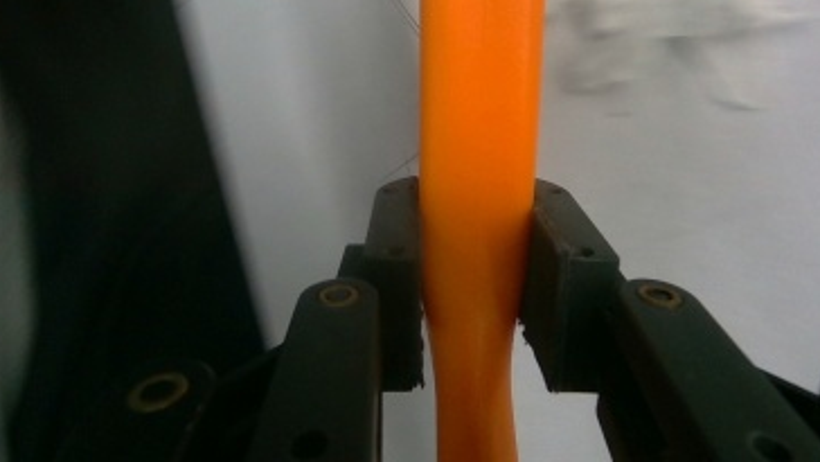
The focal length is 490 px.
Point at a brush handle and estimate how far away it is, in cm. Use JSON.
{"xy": [483, 147], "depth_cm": 8.7}
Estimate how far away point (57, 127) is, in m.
0.199
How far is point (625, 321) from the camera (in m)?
0.068
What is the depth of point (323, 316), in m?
0.067
